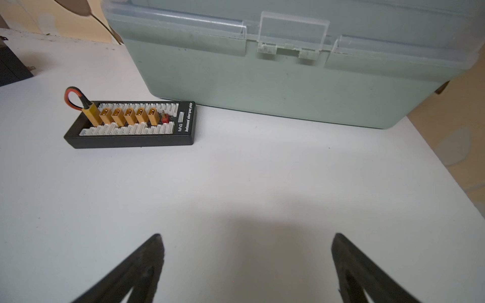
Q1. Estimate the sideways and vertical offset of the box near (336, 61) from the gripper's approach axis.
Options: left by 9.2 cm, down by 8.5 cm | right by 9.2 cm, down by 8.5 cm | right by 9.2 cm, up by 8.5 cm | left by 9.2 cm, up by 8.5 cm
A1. right by 9.2 cm, up by 8.5 cm

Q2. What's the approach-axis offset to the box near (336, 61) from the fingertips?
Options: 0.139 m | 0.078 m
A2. 0.139 m

